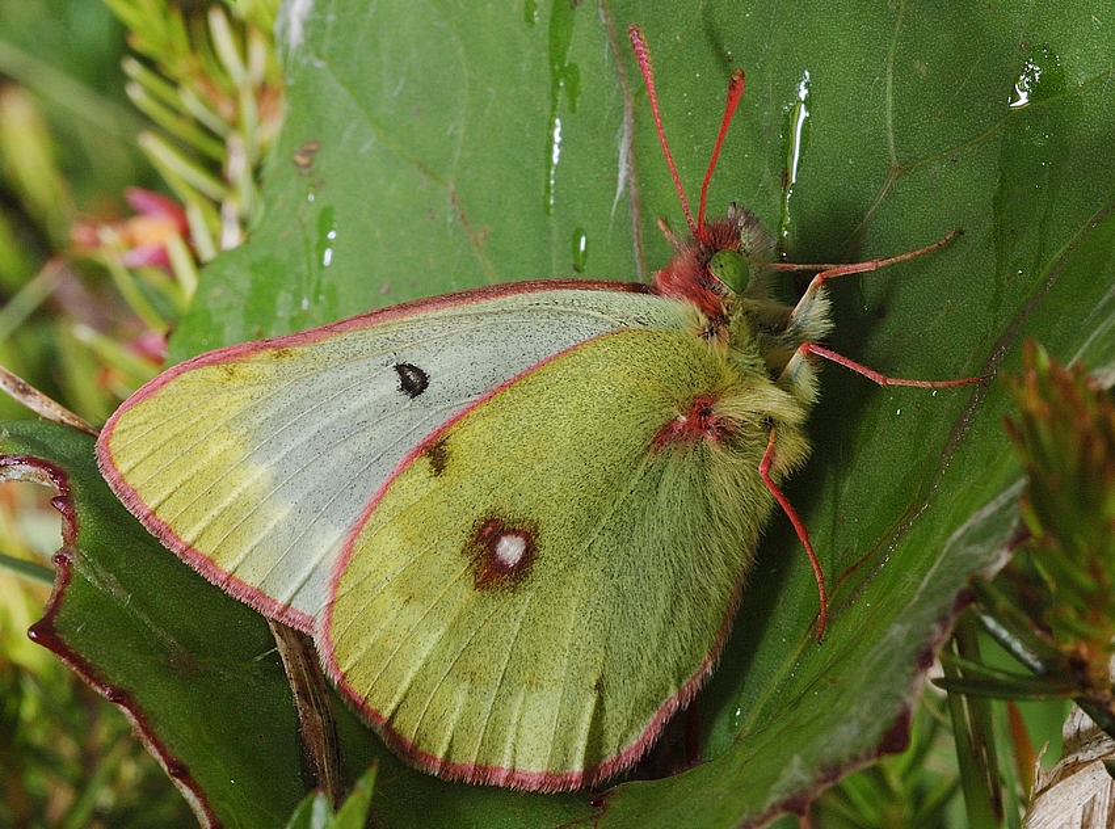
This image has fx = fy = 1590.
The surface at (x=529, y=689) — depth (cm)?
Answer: 6.2cm
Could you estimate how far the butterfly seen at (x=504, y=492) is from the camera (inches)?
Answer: 2.5in
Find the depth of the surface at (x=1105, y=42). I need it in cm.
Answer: 5.4cm
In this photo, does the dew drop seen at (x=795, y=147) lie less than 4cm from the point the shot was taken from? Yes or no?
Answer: No
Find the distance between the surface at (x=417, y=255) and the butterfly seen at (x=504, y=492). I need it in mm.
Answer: 15mm
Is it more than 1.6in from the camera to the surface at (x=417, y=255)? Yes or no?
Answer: Yes
